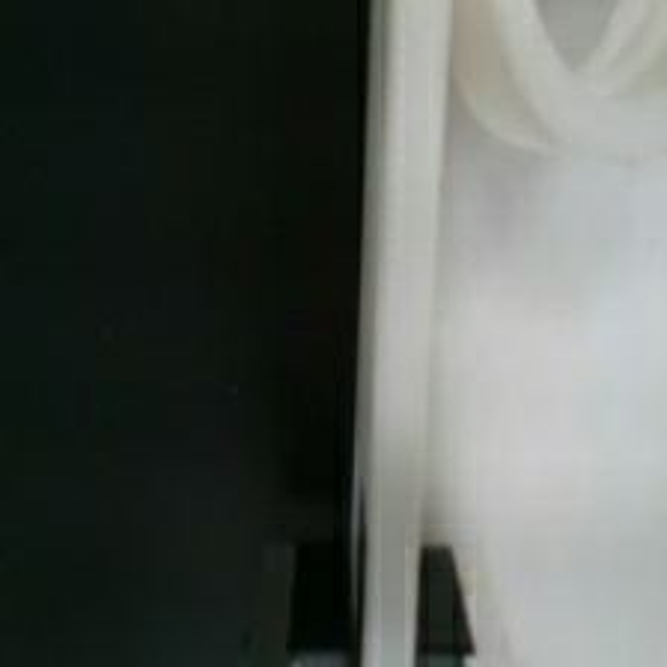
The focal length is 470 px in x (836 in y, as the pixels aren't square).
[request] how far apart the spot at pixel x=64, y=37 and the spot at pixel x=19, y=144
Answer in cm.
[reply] 1.4 centimetres
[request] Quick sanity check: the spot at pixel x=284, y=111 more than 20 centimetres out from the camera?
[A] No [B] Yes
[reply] A
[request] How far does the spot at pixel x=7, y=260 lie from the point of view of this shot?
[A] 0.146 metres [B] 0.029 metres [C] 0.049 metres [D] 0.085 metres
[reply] D
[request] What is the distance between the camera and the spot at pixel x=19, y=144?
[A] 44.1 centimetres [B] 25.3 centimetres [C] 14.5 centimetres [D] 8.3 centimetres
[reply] D
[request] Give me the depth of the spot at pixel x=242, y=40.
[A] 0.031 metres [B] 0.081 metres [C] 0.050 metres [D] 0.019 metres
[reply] B
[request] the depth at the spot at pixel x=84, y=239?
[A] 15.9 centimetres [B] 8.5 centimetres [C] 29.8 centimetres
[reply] B
